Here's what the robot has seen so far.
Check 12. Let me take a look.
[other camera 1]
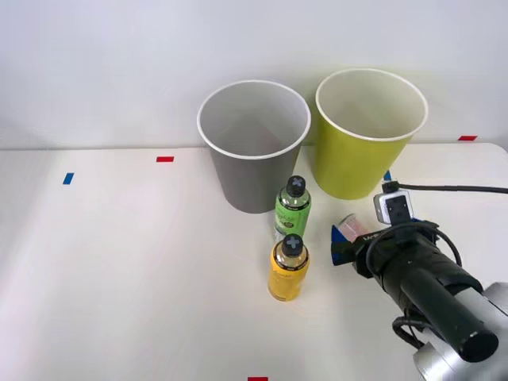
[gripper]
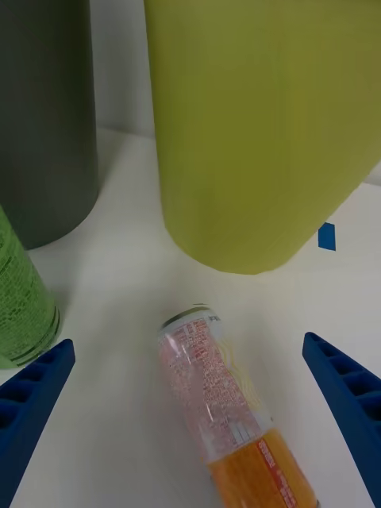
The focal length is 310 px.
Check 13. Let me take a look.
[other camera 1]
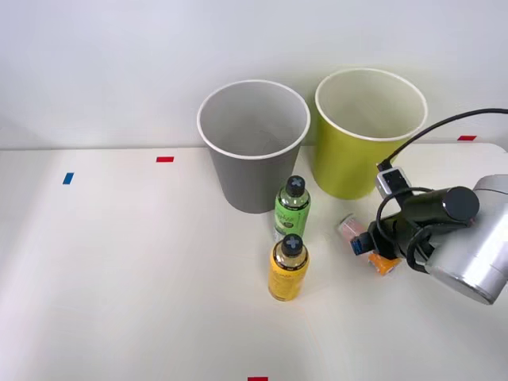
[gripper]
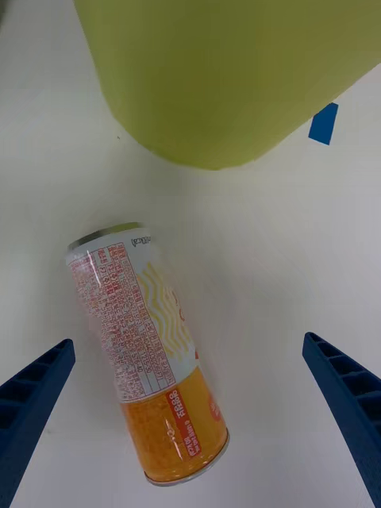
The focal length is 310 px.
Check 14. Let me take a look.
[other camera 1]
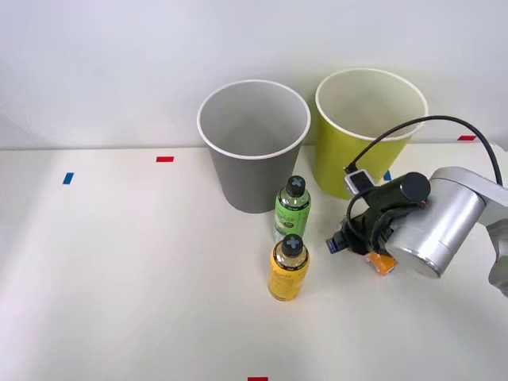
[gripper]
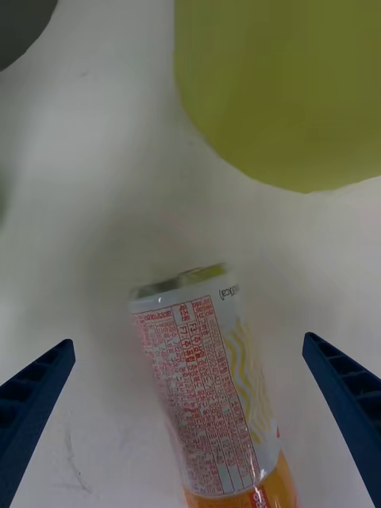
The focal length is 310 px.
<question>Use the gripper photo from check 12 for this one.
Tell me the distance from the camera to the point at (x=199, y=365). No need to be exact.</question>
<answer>The point at (x=199, y=365) lies at roughly 0.19 m from the camera.</answer>
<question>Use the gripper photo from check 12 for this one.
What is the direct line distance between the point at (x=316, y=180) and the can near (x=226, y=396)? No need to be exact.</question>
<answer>The real-world distance between the point at (x=316, y=180) and the can near (x=226, y=396) is approximately 0.14 m.</answer>
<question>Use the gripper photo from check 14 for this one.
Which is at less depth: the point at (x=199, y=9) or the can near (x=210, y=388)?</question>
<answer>In the depth comparison of the point at (x=199, y=9) and the can near (x=210, y=388), the closer one is the can near (x=210, y=388).</answer>
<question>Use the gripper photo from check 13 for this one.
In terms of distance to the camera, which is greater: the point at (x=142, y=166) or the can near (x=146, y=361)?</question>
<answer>Seen from the camera, of the point at (x=142, y=166) and the can near (x=146, y=361) the further one is the point at (x=142, y=166).</answer>
